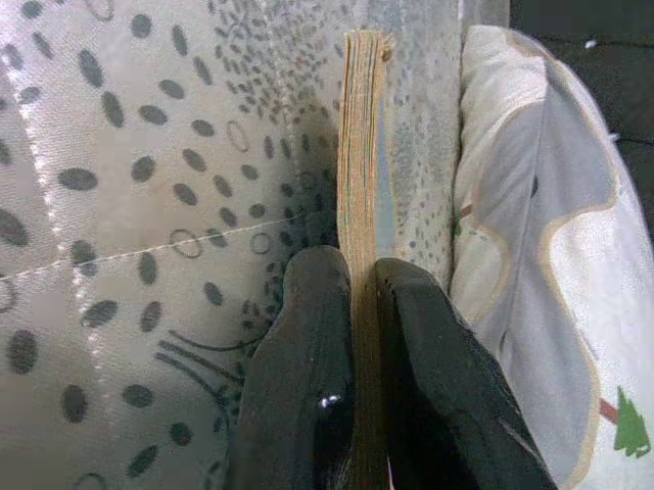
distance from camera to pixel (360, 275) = 0.103 m
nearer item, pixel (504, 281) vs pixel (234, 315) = pixel (234, 315)
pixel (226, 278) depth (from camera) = 0.109 m
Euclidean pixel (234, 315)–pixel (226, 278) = 0.010 m
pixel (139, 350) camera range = 0.087 m
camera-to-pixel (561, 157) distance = 0.386 m
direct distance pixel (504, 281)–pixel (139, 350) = 0.338 m
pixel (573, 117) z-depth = 0.405 m
